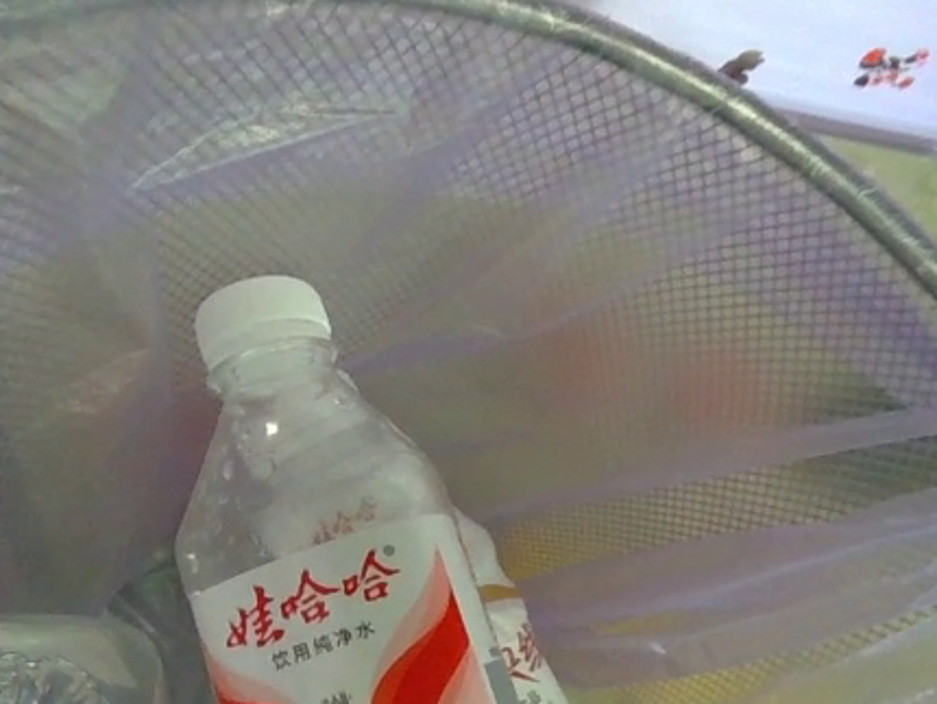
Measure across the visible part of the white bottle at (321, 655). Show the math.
Real size ≈ 5.7 cm
Edges: (217, 691), (479, 601)
Size in pixels = sqrt((479 - 217)^2 + (691 - 601)^2) = 277 px
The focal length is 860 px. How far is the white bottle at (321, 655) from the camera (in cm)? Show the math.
Distance from the camera = focal length * real size / size in pixels = 860 * 5.7 / 277 = 17.7 cm
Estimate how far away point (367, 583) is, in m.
0.172
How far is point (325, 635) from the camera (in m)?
0.170
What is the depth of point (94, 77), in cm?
13.6
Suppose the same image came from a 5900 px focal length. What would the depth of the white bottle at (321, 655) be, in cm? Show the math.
Distance from the camera = focal length * real size / size in pixels = 5900 * 5.7 / 277 = 121.4 cm
